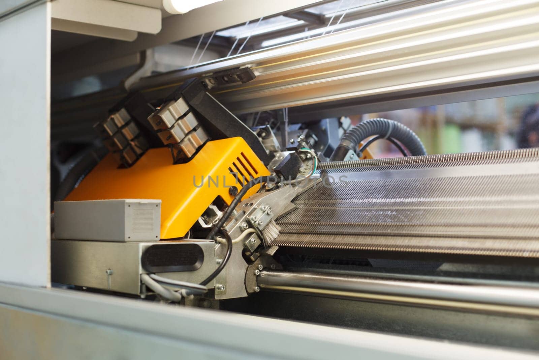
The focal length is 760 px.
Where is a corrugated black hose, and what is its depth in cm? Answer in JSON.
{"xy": [379, 130], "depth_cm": 171.1}
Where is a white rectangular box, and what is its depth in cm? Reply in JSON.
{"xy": [108, 220], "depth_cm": 124.7}
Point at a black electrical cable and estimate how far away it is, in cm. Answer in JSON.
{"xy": [225, 219], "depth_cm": 132.4}
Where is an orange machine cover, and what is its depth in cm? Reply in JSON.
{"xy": [175, 181], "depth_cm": 140.6}
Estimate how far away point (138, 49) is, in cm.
181.1
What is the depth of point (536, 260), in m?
1.10
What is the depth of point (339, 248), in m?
1.25
